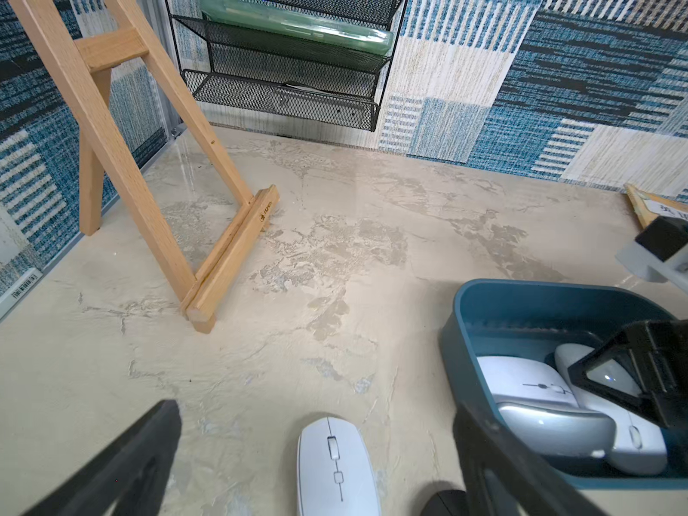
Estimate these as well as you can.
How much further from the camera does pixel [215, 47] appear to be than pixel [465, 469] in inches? 16.0 in
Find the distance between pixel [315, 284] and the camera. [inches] 13.6 in
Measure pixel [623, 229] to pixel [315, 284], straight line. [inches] 21.5 in
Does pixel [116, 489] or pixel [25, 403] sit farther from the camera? pixel [25, 403]
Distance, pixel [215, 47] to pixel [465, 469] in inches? 25.5 in
